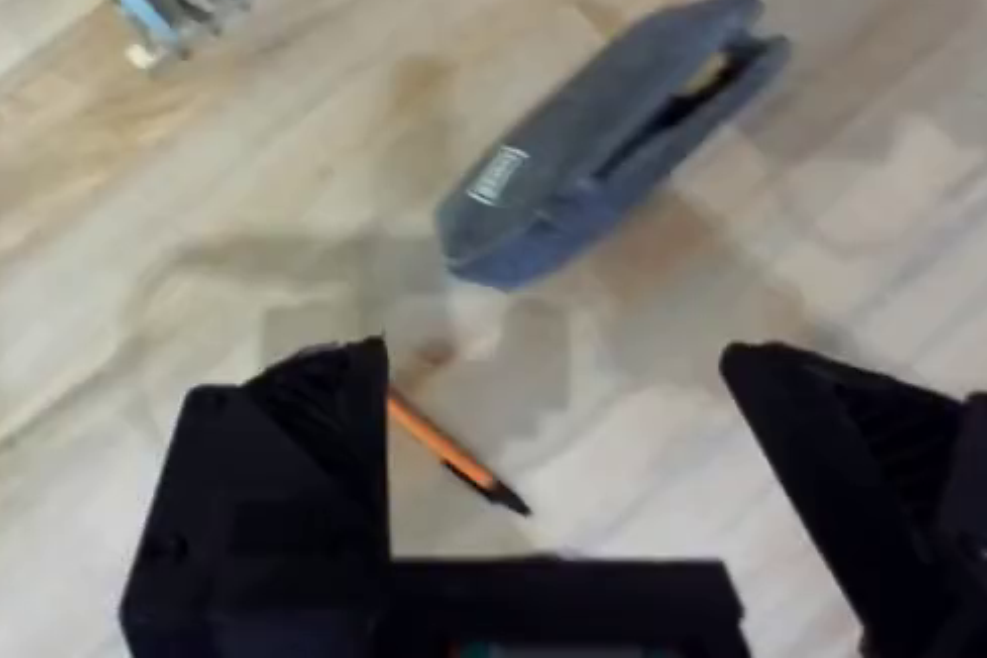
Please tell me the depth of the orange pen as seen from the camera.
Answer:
46.4 cm
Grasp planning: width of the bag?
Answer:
8.4 cm
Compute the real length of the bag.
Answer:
22.7 cm
